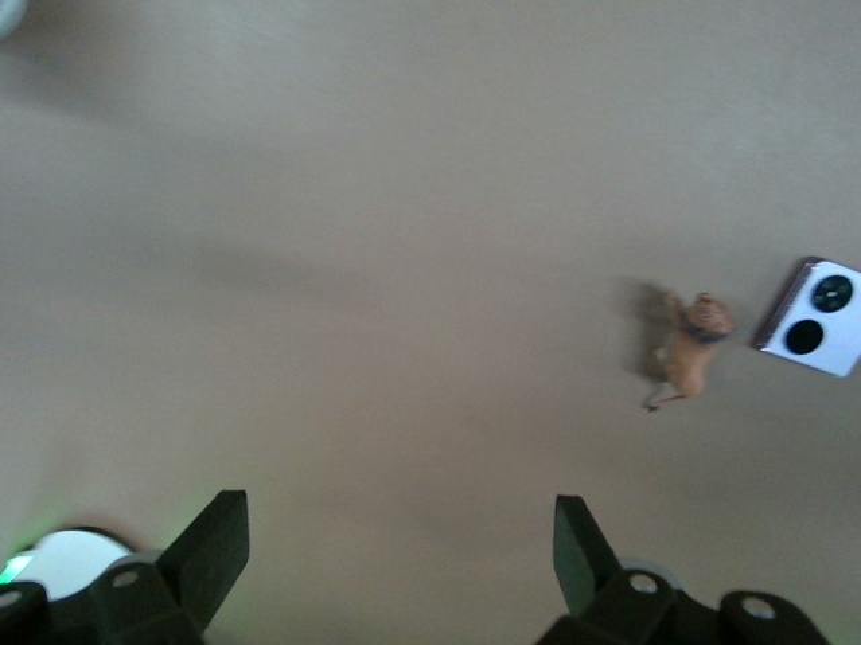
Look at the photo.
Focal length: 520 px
Best lateral move for the gripper to clear the phone: left.
The sideways direction that takes the gripper toward the lion is right.
